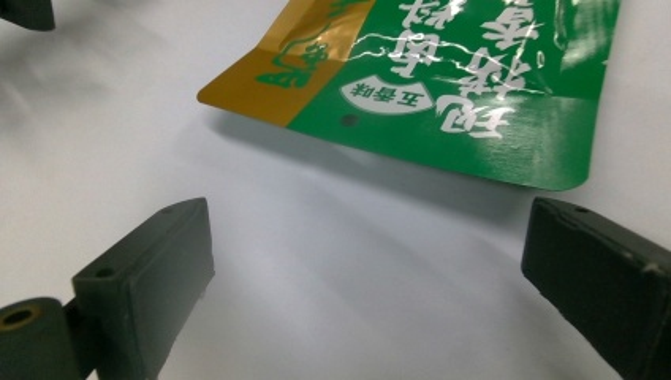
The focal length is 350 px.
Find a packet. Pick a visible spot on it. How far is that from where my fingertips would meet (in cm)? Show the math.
Where the fingertips would meet: at (362, 209), depth ≈ 11.2 cm
Packet: at (450, 84), depth ≈ 14.1 cm
Forward = object depth − fingertip depth = 14.1 − 11.2 = 2.9 cm
Right of the fingertips ≈ 3.8 cm
Down from the fingertips ≈ -5.0 cm
Total distance = √(forward² + right² + down²) = √(2.9² + 3.8² + (-5.0)²) = 6.9 cm
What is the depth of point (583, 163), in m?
0.110
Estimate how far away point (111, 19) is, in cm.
26.0
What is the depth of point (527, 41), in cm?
13.7
